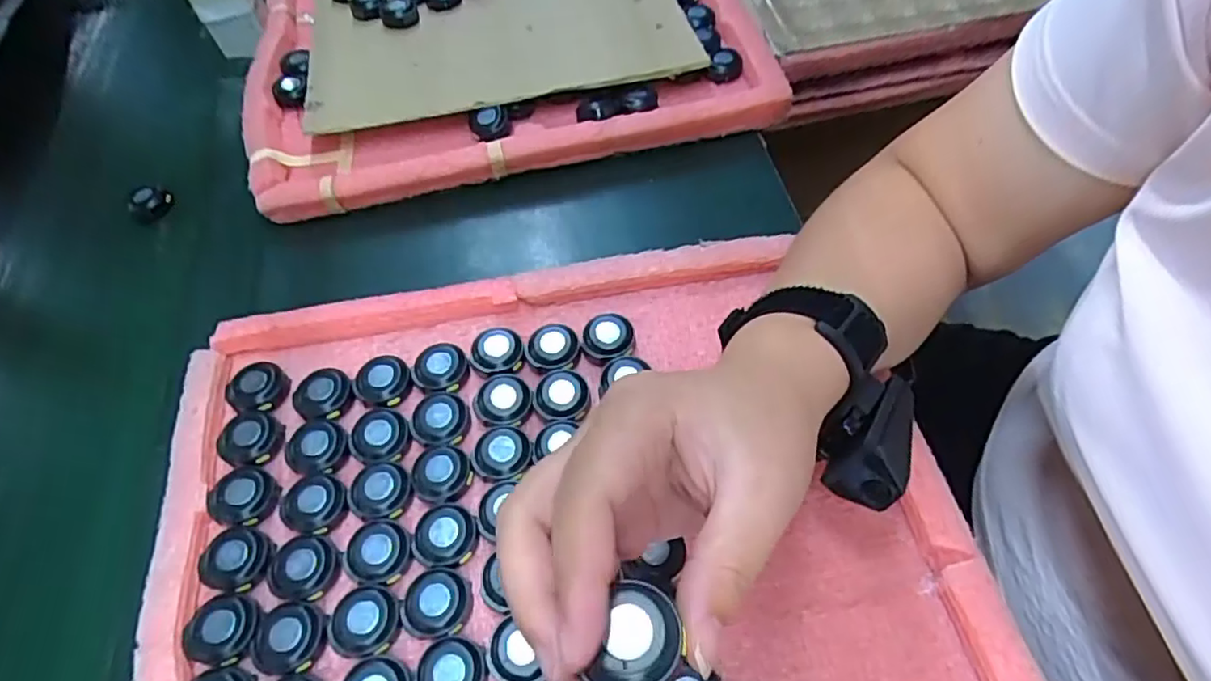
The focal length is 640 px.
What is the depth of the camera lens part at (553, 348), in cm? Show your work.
Opposite edges: (526, 348), (580, 348)
True size ≈ 3.0 cm
Apparent size = 580 - 526 = 54 px
Depth = focal length × true size / apparent size = 640 × 3.0 / 54 = 35.6 cm
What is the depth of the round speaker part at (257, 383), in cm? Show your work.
Opposite edges: (225, 387), (290, 386)
True size ≈ 3.6 cm
Apparent size = √((290 - 225)² + (387 - 386)²) = 65 px
Depth = focal length × true size / apparent size = 640 × 3.6 / 65 = 35.4 cm
